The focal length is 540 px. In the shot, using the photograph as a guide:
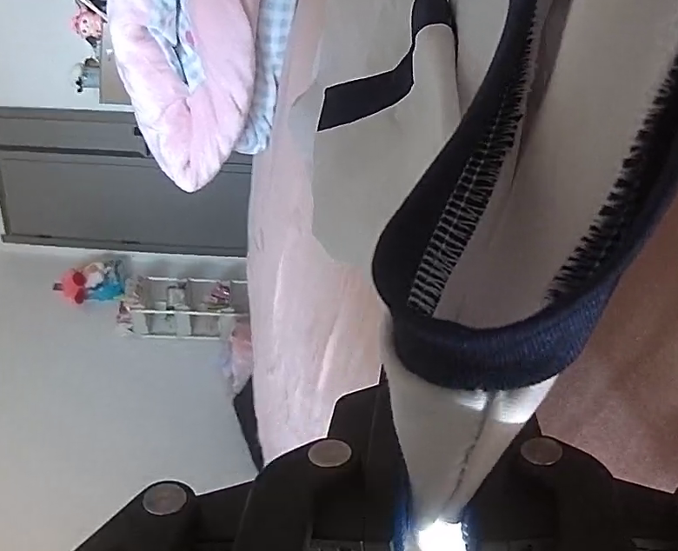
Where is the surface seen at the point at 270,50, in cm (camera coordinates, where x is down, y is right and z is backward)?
(-40.2, -13.4, -90.9)

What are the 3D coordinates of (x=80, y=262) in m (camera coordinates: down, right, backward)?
(-0.033, -1.593, -3.014)

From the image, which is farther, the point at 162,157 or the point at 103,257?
the point at 103,257

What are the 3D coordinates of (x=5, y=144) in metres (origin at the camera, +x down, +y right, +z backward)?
(-0.669, -1.976, -2.614)

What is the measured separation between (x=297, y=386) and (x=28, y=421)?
7.285ft

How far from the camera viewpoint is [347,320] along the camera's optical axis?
0.367 m

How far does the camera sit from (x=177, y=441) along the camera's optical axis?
230.7 cm

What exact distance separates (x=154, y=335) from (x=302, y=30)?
7.718 feet

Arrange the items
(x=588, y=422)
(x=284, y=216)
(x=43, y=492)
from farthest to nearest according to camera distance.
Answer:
(x=43, y=492) → (x=284, y=216) → (x=588, y=422)

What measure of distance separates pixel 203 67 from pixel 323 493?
0.892 m

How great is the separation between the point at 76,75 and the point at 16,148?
0.784m

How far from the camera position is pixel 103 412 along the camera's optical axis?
2336mm

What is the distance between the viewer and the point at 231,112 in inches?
34.93

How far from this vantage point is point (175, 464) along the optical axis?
2.204 metres

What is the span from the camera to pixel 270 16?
2.800 ft

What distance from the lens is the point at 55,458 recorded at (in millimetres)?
2063

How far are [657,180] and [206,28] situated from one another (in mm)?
861

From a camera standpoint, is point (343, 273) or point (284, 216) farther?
point (284, 216)

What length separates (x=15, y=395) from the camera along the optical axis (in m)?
2.254

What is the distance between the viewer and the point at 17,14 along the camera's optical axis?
2.073 meters

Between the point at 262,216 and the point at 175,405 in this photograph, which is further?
the point at 175,405

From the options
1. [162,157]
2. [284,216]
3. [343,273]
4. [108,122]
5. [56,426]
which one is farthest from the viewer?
[108,122]

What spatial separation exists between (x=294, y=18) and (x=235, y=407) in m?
1.971
